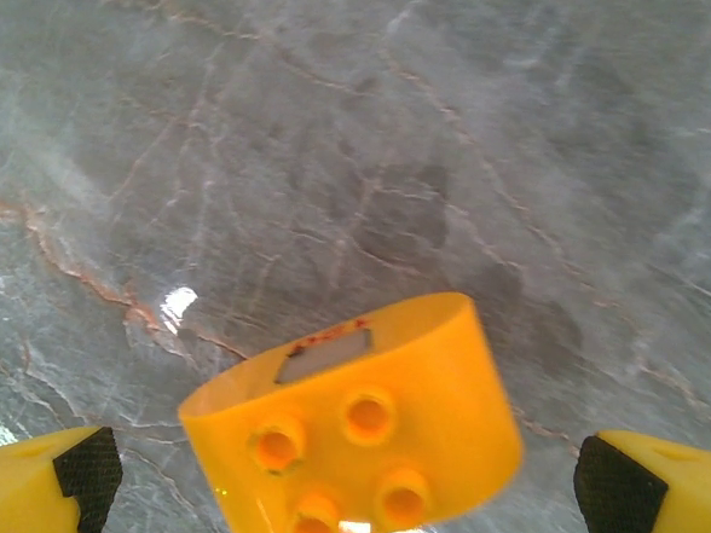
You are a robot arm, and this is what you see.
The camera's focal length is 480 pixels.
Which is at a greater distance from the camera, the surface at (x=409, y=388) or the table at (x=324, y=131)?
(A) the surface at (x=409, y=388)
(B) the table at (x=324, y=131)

B

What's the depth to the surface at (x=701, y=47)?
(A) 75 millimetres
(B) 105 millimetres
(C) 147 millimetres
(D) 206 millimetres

B

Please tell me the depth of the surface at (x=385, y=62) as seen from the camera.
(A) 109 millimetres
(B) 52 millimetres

A

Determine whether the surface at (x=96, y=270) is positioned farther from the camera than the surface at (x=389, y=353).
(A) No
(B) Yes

B

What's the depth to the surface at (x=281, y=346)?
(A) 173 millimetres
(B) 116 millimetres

B

